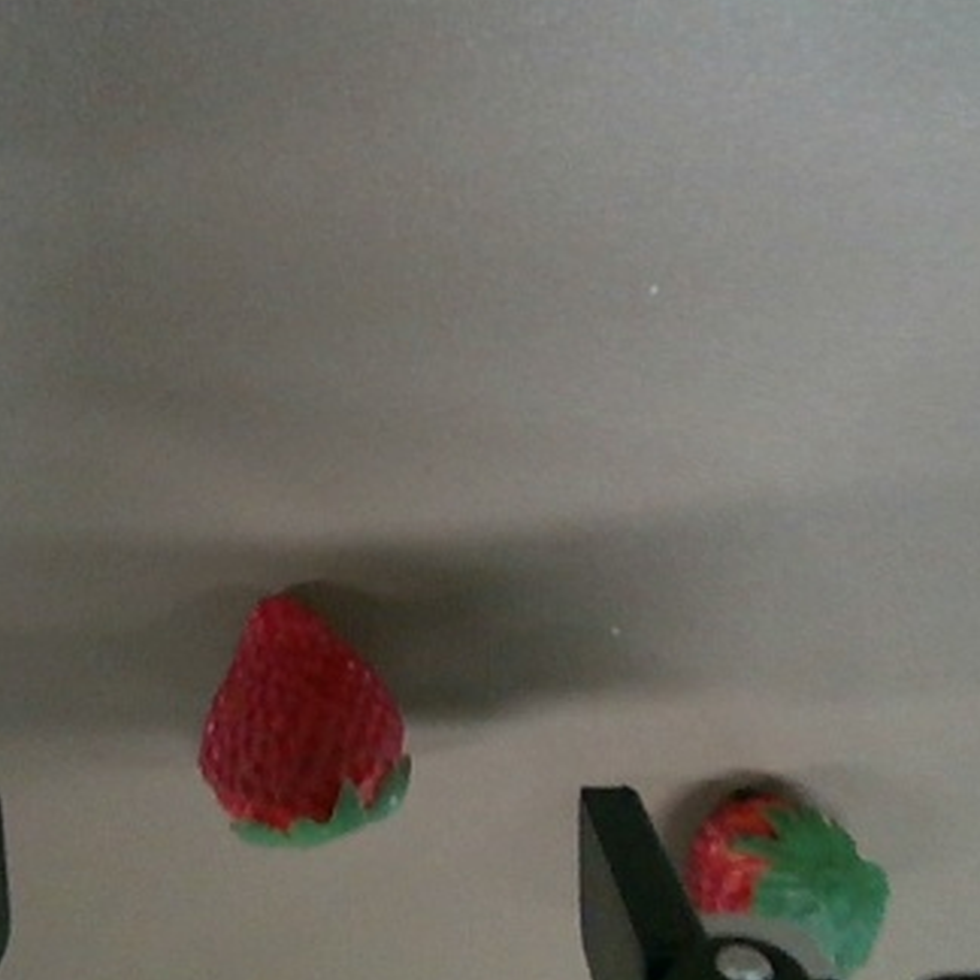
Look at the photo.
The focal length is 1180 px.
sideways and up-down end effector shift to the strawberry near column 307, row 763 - 0.2 centimeters to the right, 0.5 centimeters up
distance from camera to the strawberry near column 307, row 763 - 17.0 centimeters
